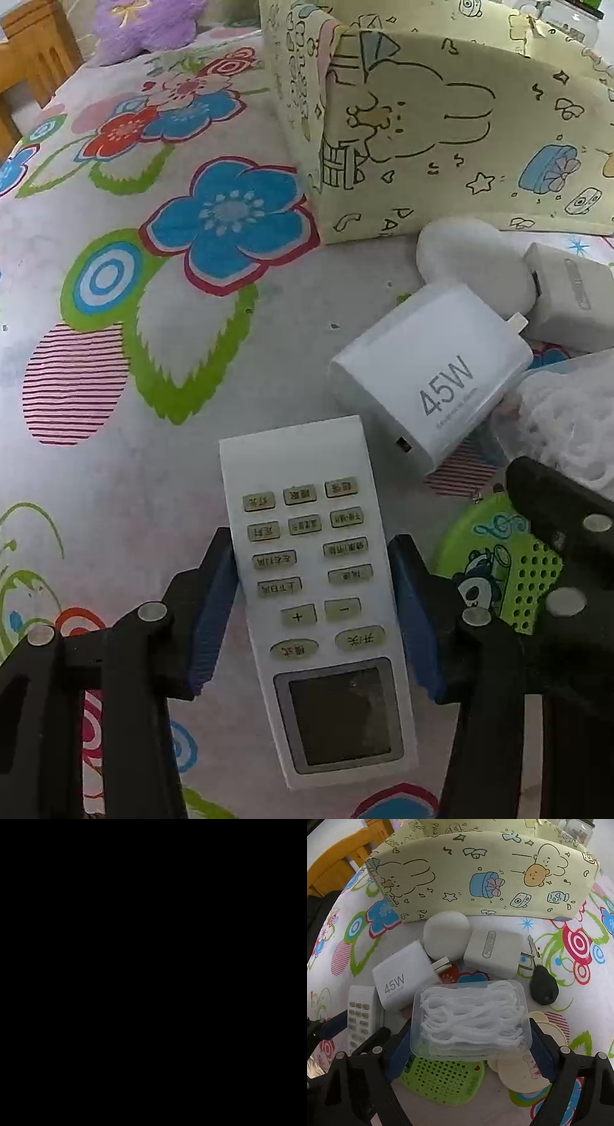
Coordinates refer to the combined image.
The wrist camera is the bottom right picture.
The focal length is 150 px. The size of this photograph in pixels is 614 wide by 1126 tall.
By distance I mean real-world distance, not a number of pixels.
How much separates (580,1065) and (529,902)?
140 millimetres

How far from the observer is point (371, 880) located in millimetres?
216

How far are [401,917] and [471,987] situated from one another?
113mm

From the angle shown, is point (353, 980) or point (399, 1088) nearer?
point (399, 1088)

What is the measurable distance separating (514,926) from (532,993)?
0.076 metres

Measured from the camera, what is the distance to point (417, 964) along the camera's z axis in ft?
0.391

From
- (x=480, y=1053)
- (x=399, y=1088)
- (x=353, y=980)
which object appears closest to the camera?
(x=480, y=1053)

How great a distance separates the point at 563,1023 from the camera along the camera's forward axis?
114 millimetres

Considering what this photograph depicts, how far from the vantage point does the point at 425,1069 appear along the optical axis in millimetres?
110

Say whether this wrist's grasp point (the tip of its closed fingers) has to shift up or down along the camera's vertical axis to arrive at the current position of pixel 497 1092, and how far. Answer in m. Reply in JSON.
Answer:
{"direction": "down", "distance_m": 0.074}

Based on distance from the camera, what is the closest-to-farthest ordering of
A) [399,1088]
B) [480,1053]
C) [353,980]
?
1. [480,1053]
2. [399,1088]
3. [353,980]

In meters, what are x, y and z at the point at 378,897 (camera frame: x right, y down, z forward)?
(-0.139, -0.126, 0.191)

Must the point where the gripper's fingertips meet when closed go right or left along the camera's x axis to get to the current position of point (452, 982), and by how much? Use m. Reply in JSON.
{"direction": "left", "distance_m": 0.019}

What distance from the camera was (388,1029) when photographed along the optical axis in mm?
129

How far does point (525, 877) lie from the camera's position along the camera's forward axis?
9.0 centimetres

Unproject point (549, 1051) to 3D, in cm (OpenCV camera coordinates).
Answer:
(5.0, 4.5, 6.2)

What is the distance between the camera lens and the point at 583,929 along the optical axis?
5.48 inches

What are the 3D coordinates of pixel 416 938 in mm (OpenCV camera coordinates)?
(-50, -38, 156)

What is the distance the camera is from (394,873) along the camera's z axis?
0.289 feet

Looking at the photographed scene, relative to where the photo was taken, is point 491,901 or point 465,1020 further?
point 491,901

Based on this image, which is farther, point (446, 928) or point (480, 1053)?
point (446, 928)

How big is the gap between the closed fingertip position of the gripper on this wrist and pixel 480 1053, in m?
0.038

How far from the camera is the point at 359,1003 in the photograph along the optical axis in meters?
0.121

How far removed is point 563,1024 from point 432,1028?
12.6 cm

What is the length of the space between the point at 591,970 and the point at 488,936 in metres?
0.137

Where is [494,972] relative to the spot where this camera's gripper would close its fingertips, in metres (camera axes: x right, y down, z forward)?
(0.020, -0.043, 0.001)

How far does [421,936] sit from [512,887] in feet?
0.347
